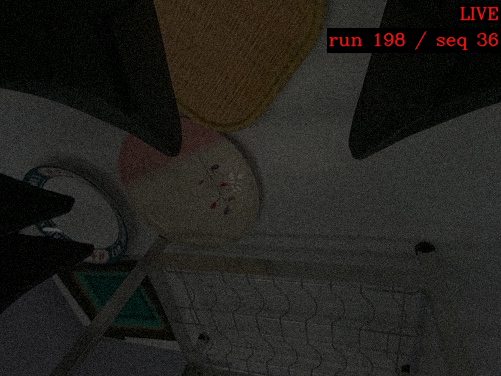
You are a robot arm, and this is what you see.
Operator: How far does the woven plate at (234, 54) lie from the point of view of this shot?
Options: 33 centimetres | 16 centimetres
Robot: 33 centimetres
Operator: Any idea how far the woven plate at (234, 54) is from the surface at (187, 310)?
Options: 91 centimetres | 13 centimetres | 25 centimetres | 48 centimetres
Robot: 48 centimetres
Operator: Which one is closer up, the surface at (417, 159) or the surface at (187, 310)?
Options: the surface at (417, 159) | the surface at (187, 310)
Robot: the surface at (417, 159)
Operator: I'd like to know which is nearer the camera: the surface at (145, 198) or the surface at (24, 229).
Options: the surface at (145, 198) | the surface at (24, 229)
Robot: the surface at (145, 198)
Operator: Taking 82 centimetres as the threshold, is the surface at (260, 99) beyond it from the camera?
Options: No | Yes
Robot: No
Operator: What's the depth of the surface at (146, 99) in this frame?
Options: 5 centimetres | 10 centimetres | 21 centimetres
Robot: 10 centimetres
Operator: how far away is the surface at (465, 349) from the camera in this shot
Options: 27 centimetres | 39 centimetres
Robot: 27 centimetres
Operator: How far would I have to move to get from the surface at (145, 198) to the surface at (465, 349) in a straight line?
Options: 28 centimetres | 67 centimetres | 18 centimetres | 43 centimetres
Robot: 43 centimetres
